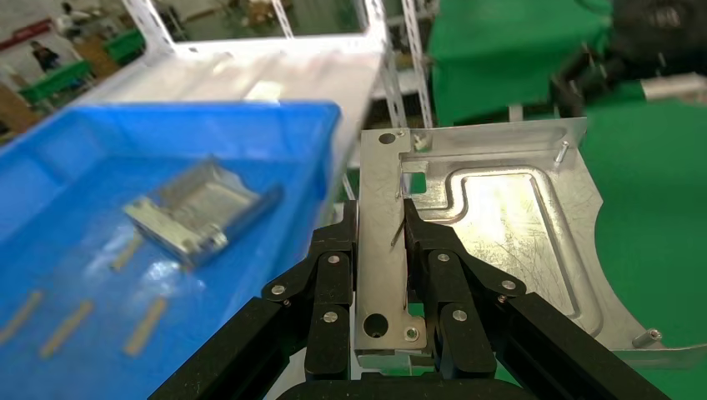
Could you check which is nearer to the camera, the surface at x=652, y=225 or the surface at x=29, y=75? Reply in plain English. That would be the surface at x=652, y=225.
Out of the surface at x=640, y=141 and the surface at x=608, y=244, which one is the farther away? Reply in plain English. Looks like the surface at x=640, y=141.
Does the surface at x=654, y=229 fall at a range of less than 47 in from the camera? yes
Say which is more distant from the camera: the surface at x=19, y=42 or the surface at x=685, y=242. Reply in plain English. The more distant is the surface at x=19, y=42.
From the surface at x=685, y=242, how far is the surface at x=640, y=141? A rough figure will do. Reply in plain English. Estimated: 10 in.
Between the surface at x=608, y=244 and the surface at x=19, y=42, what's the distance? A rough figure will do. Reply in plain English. About 167 in.
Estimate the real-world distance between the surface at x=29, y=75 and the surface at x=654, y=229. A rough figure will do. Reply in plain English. My estimate is 166 in.
